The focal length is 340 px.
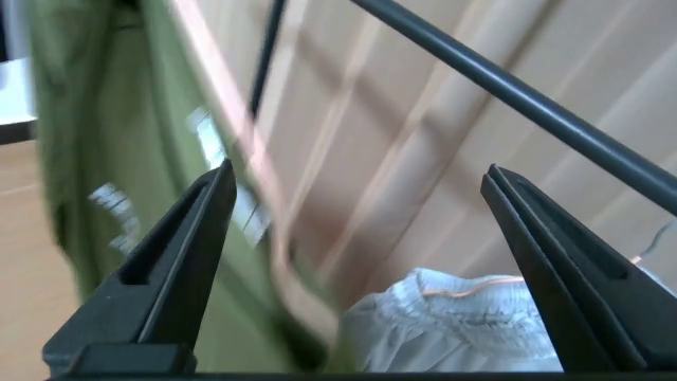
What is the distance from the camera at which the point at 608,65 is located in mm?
350

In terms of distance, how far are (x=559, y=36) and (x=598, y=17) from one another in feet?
0.114

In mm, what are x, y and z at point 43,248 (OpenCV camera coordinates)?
(-970, 190, 1118)

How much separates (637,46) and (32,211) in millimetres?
1638

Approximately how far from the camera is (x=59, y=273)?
3.546 feet

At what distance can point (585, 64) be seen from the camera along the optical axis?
0.360 meters

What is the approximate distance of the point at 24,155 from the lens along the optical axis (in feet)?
4.397

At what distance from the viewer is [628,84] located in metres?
0.347

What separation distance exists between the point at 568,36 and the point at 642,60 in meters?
0.071

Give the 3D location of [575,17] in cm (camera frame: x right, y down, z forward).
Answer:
(24.5, -17.8, 34.6)

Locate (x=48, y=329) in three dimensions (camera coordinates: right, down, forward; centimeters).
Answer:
(-82.3, 39.6, 96.1)

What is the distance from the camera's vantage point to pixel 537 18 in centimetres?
36.2

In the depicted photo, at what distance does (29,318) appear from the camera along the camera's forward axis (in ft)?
3.175

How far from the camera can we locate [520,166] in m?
0.459

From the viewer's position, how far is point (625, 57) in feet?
1.114
